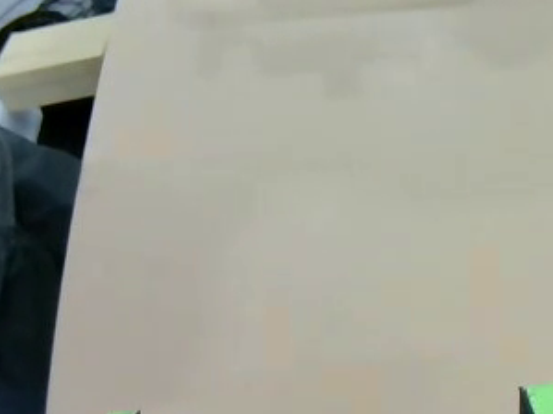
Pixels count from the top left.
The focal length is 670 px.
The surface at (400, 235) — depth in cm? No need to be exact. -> 52 centimeters
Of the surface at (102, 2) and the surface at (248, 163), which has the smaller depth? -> the surface at (248, 163)
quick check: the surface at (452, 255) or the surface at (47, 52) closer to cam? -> the surface at (452, 255)
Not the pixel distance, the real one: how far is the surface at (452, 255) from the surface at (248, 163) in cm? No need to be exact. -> 19 centimeters
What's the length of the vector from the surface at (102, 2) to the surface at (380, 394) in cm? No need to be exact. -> 172 centimeters
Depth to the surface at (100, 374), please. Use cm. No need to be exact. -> 50 centimeters
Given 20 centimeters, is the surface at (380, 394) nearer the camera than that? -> no
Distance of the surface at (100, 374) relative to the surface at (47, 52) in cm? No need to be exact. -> 137 centimeters
